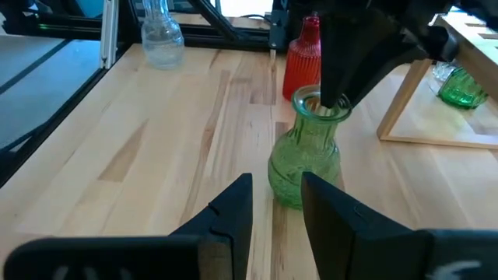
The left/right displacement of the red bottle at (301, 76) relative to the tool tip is 6.3 cm to the right.
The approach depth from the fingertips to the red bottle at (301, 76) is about 30.7 cm.
